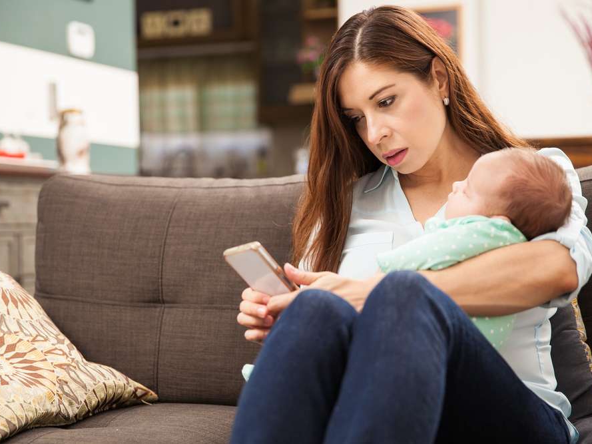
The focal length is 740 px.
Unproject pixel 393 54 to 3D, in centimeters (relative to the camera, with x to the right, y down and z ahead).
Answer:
(20, -35, 153)

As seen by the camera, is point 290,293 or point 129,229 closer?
point 290,293

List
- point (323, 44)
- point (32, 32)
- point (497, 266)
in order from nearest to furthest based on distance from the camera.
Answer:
point (497, 266) → point (32, 32) → point (323, 44)

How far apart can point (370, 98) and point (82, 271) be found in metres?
0.87

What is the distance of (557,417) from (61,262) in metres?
1.26

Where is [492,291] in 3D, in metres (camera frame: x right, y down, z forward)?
(0.32, 0.11, 1.21)

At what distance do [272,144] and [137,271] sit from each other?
5.42 meters

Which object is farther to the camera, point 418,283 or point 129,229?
point 129,229

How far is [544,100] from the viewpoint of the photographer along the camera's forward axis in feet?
13.9

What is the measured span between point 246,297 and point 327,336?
1.20ft

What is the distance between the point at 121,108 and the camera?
486 centimetres

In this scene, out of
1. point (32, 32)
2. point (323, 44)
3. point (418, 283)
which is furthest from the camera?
point (323, 44)

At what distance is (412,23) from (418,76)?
12cm

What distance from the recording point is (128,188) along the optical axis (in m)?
1.97

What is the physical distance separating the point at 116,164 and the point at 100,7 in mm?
1000

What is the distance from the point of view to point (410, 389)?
0.95 metres

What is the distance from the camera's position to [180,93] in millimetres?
7650

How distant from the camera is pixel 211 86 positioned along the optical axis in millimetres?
7546

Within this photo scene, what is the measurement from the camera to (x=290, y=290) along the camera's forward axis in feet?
4.40

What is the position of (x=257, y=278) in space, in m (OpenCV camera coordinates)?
(-0.07, 0.10, 1.31)

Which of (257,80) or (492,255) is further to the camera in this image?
(257,80)

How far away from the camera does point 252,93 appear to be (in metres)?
7.47

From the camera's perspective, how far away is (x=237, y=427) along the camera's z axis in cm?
102
